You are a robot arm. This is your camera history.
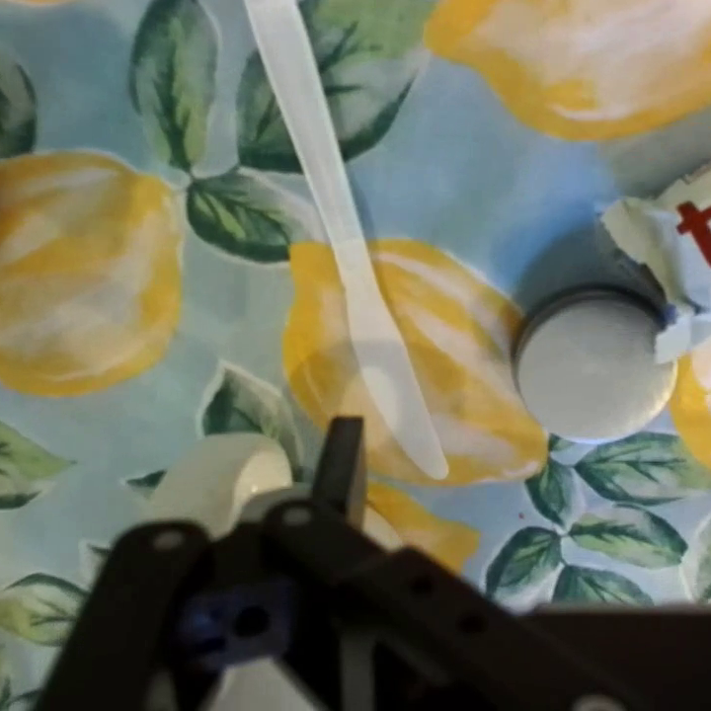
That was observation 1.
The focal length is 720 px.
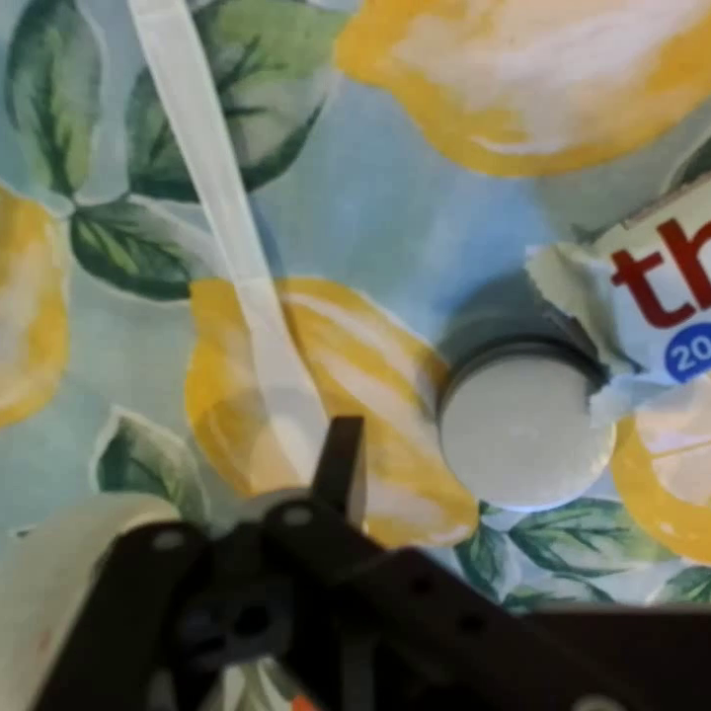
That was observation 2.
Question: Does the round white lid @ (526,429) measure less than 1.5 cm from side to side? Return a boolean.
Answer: false

